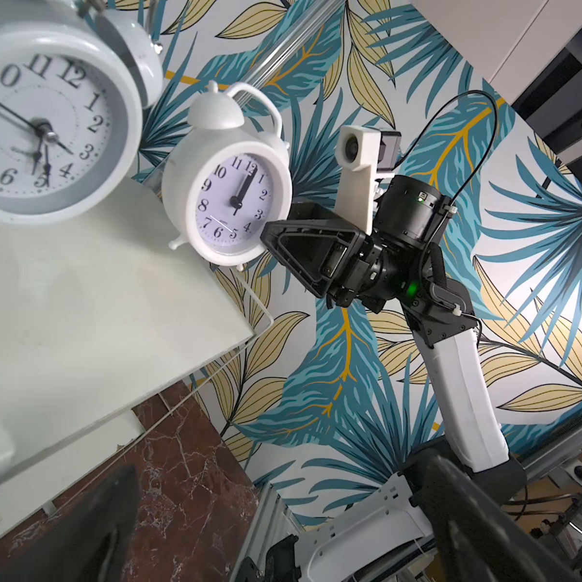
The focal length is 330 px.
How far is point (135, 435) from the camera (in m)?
0.366
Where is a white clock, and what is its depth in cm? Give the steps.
Location: (225, 174)
Endpoints: (163, 170), (290, 177)
Apparent span = sqrt((290 - 163)^2 + (177 - 170)^2) = 127 px
True span ≈ 8.7 cm
Distance from the camera = focal length * true span / apparent span = 330 * 8.7 / 127 = 22.6 cm
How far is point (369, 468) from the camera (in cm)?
77.3
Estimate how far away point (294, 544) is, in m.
0.499
